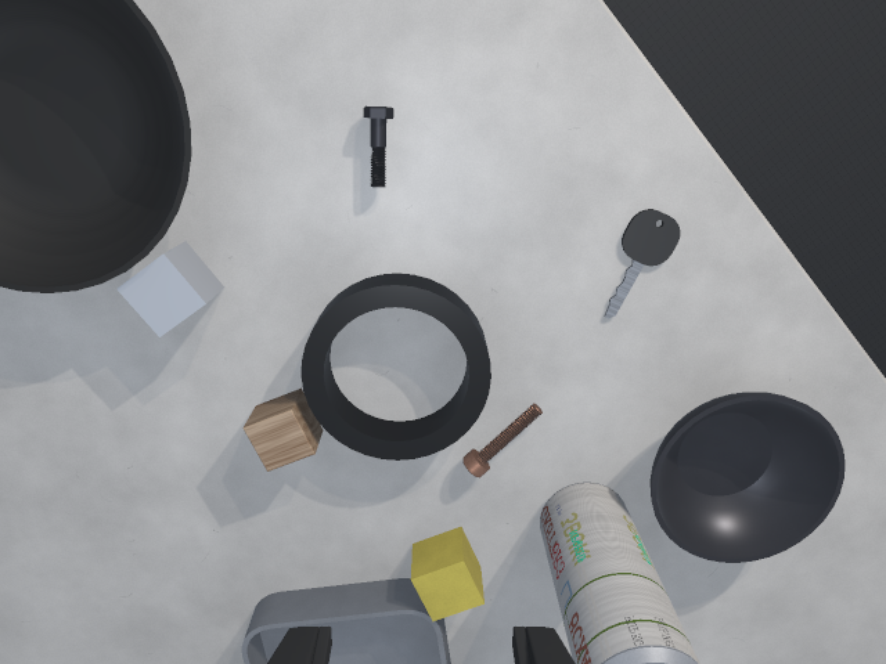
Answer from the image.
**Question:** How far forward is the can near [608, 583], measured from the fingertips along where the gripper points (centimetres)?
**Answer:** About 16.0 cm, forward only.

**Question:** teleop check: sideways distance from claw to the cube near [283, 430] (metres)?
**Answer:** Looks like 0.077 m to the left.

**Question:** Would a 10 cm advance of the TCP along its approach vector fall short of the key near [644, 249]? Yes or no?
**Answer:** Yes

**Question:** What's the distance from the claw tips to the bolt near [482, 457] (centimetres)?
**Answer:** 26.4 cm, roughly.

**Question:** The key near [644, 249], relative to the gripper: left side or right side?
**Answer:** I'm going with right.

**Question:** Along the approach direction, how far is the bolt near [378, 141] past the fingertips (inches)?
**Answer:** Approximately 9.6 in.

